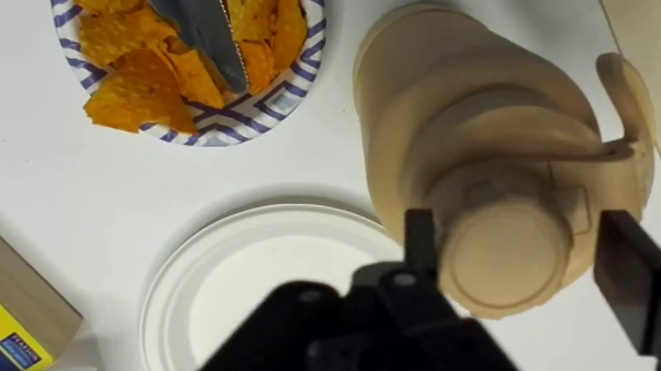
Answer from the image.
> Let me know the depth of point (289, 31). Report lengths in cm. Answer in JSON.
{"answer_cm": 36.7}
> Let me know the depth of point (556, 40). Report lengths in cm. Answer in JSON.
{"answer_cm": 39.9}
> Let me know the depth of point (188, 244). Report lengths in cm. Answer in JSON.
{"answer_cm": 44.3}
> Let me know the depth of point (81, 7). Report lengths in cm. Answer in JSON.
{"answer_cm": 36.6}
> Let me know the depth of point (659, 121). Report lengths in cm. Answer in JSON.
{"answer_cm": 28.5}
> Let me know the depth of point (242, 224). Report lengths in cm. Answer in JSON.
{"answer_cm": 43.5}
